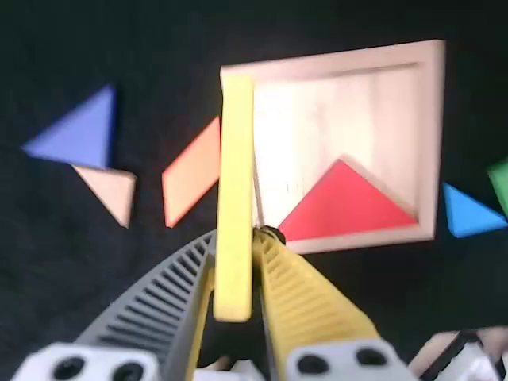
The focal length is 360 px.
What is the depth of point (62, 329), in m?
0.264
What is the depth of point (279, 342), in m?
0.081
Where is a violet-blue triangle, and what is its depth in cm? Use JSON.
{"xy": [75, 135], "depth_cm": 20.9}
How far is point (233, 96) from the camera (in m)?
0.104
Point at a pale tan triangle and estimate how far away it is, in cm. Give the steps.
Pixel: (109, 193)
Edges: (98, 198), (130, 172)
Size in pixels = √((130 − 98)² + (198 − 172)²) = 41 px
Physical size ≈ 2.4 cm
Distance = focal length × physical size ÷ size in pixels = 360 × 2.4 ÷ 41 = 21.1 cm
